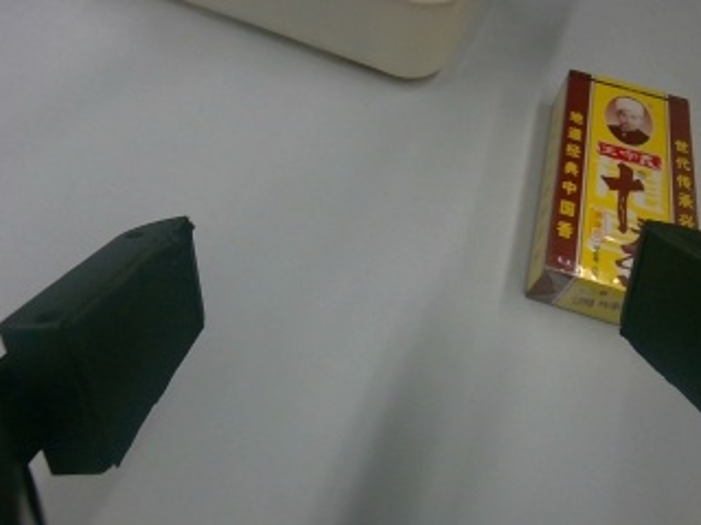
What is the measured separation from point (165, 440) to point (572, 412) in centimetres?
13.7

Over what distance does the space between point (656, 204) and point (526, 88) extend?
0.105 meters

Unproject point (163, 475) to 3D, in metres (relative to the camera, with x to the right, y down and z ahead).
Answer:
(-0.057, 0.065, 0.148)

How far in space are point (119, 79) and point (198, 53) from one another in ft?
0.137

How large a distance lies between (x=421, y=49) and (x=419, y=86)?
0.082 feet

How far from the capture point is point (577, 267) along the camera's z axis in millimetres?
167

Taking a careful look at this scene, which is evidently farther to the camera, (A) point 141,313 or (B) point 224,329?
(B) point 224,329

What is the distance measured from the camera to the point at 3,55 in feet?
0.809

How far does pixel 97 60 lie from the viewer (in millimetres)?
248

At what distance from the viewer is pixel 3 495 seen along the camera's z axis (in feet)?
0.161

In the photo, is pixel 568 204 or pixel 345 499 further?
pixel 568 204

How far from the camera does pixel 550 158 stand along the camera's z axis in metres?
0.207

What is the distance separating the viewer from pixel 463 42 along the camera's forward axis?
27.2 cm

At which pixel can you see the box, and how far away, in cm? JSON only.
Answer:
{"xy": [614, 191], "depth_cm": 18.6}

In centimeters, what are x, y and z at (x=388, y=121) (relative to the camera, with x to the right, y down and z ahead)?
(1.9, -7.0, 23.6)

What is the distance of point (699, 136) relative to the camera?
24.0 cm

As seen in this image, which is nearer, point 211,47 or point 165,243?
point 165,243

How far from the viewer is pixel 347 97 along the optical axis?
243 mm
